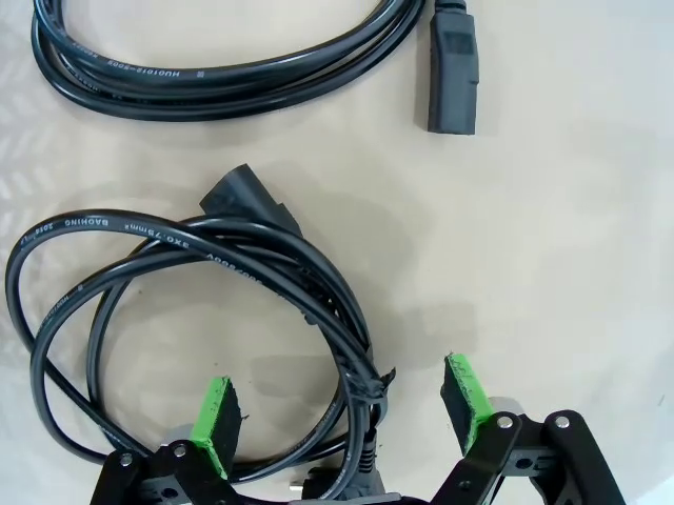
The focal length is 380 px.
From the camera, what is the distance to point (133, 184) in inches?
5.12

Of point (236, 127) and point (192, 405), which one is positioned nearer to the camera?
point (236, 127)

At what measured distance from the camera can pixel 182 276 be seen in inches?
5.62

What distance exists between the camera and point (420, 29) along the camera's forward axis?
125 mm

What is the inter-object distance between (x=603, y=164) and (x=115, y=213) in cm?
20.6

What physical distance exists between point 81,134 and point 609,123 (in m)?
0.24

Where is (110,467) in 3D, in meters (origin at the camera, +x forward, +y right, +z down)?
(0.076, -0.059, 0.055)

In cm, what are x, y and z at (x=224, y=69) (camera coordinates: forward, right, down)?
(10.4, -3.4, -5.8)

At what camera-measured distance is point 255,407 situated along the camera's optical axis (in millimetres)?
165

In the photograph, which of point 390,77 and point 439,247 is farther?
point 439,247

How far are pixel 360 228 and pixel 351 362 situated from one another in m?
0.05

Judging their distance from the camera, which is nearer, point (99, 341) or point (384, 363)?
point (99, 341)

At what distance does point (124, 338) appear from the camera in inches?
5.81

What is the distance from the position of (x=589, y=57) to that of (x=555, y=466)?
0.567ft

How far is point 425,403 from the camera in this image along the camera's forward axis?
0.583 feet

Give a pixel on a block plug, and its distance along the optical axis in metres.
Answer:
[453,63], 0.113 metres

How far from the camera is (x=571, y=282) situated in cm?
16.9

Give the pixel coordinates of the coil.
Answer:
(159, 274)

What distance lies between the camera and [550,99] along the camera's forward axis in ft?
0.46
